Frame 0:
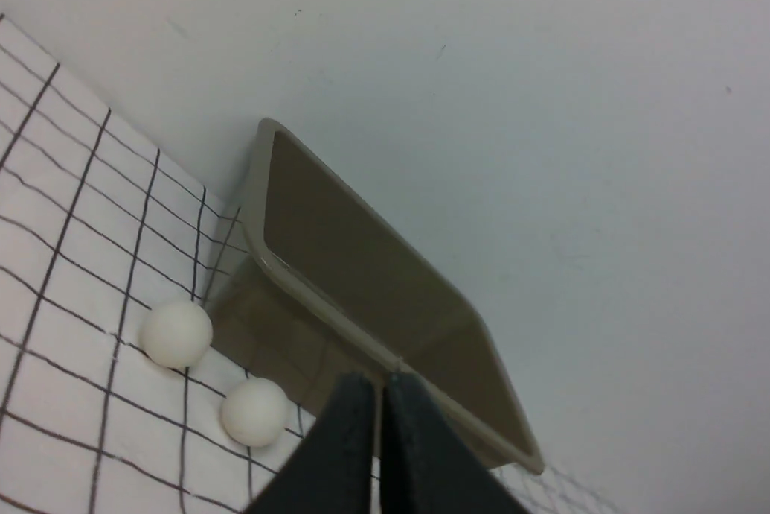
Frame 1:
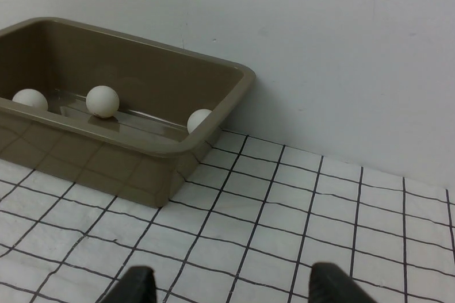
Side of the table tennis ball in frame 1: left.
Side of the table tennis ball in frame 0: left.
